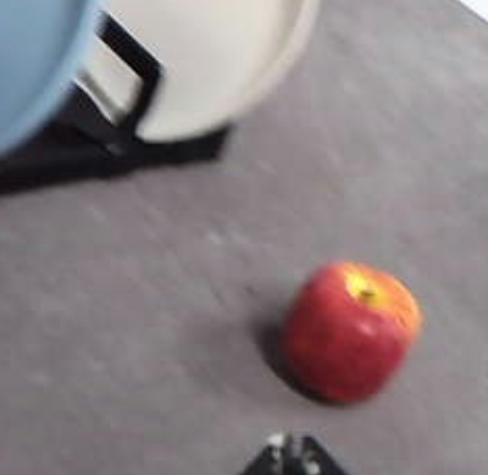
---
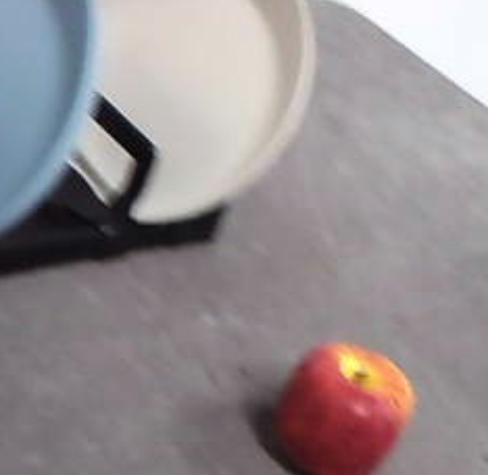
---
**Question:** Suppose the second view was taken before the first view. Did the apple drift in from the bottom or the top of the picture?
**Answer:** the bottom

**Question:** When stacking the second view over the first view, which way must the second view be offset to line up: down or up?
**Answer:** up

